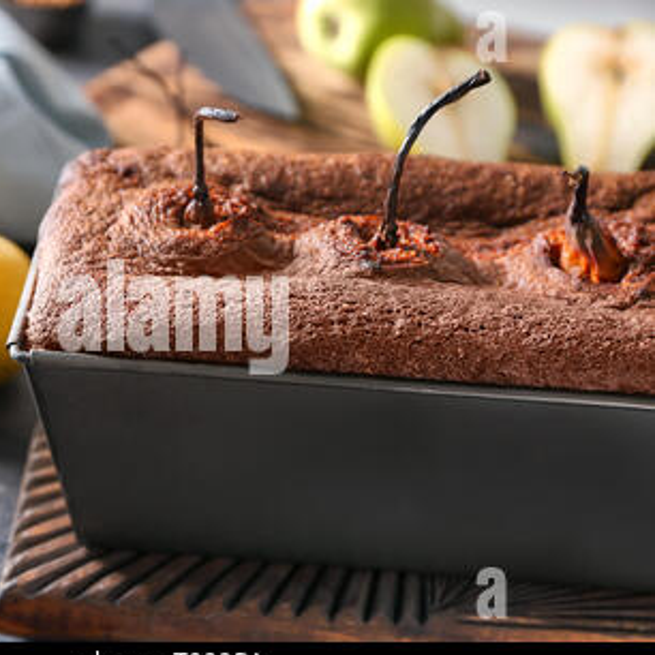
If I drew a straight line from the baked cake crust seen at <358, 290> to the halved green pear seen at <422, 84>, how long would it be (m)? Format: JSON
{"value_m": 0.257}
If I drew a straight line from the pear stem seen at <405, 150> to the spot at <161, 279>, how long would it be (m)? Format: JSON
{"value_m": 0.083}
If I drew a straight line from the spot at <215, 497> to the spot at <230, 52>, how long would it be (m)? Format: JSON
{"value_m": 0.309}
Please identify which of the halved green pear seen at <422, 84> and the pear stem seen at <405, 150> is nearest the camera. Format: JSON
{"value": "pear stem"}
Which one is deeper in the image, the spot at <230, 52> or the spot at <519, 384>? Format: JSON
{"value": "spot at <230, 52>"}
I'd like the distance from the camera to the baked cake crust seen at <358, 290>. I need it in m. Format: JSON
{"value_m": 0.494}
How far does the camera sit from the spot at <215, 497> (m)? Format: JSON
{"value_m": 0.527}
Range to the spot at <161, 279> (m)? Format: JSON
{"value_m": 0.497}
